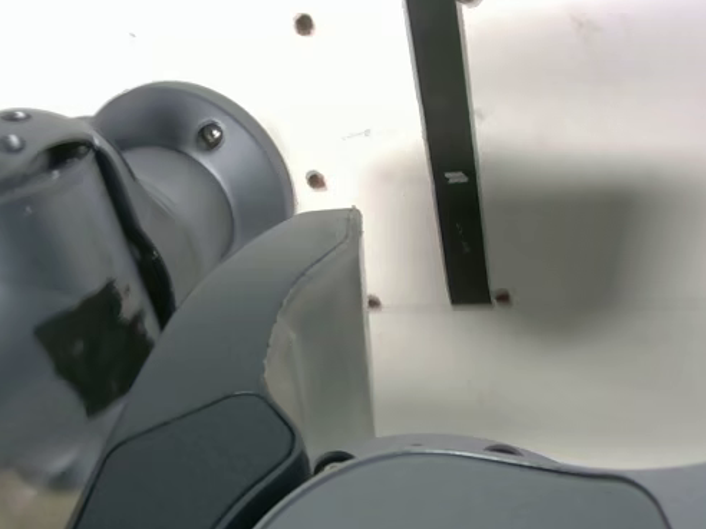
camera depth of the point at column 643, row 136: 0.213 m
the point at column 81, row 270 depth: 0.165 m
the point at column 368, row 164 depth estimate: 0.245 m
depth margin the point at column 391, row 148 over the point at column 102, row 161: 0.065 m
